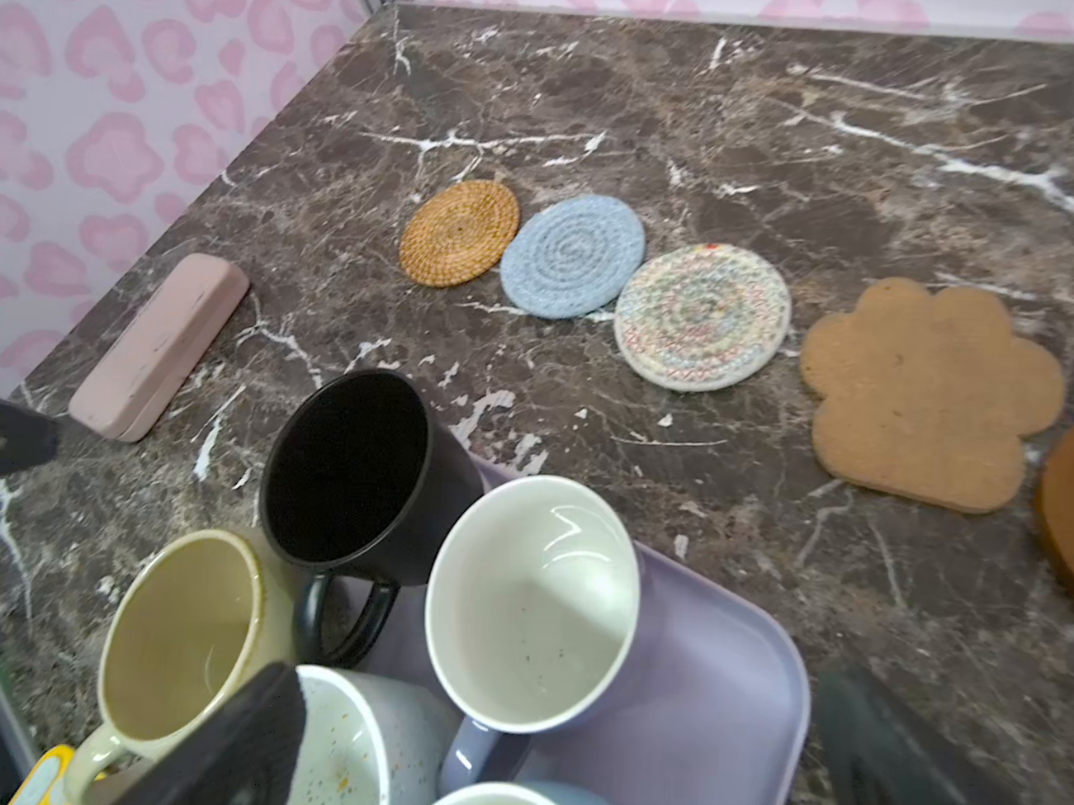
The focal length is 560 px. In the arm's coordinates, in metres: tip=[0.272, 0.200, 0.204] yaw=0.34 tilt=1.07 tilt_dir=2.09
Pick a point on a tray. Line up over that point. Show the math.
Tray: pixel (689, 750)
Spot straight below the gripper: (681, 729)
Error right in the picture ≈ 0.003 m
Error up in the picture ≈ -0.007 m
Picture right, in the arm's axes = (cos(yaw), sin(yaw)) = (cos(0.34), sin(0.34)) = (0.943, 0.333)
Picture up, in the arm's axes = (-sin(yaw), cos(yaw)) = (-0.333, 0.943)
Move = error right * picture right + error up * picture up = 0.003 * (0.943, 0.333) + (-0.007) * (-0.333, 0.943) = (0.005, -0.006) m
Target = tip + move = (0.272, 0.200) + (0.005, -0.006) = (0.277, 0.194) m
Distance to move = sqrt(0.005^2 + (-0.006)^2) = 0.008 m
Lined up before the move (within 0.02 m)? 0.008 < 0.02, so yes
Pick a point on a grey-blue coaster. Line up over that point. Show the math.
Grey-blue coaster: pixel (574, 254)
Spot straight below the gripper: (681, 729)
Error right in the picture ≈ -0.041 m
Error up in the picture ≈ 0.277 m
Picture right, in the arm's axes = (cos(yaw), sin(yaw)) = (cos(0.34), sin(0.34)) = (0.943, 0.333)
Picture up, in the arm's axes = (-sin(yaw), cos(yaw)) = (-0.333, 0.943)
Move = error right * picture right + error up * picture up = -0.041 * (0.943, 0.333) + 0.277 * (-0.333, 0.943) = (-0.131, 0.248) m
Target = tip + move = (0.272, 0.200) + (-0.131, 0.248) = (0.141, 0.448) m
Distance to move = sqrt((-0.131)^2 + 0.248^2) = 0.280 m
Lined up before the move (within 0.02 m)? 0.280 >= 0.02, so no
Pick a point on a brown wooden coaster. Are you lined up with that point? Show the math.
Brown wooden coaster: pixel (458, 237)
Spot straight below the gripper: (681, 729)
Error right in the picture ≈ -0.138 m
Error up in the picture ≈ 0.324 m
Picture right, in the arm's axes = (cos(yaw), sin(yaw)) = (cos(0.34), sin(0.34)) = (0.943, 0.333)
Picture up, in the arm's axes = (-sin(yaw), cos(yaw)) = (-0.333, 0.943)
Move = error right * picture right + error up * picture up = -0.138 * (0.943, 0.333) + 0.324 * (-0.333, 0.943) = (-0.238, 0.260) m
Target = tip + move = (0.272, 0.200) + (-0.238, 0.260) = (0.034, 0.460) m
Distance to move = sqrt((-0.238)^2 + 0.260^2) = 0.352 m
Lined up (within 0.02 m)? 0.352 >= 0.02, so no
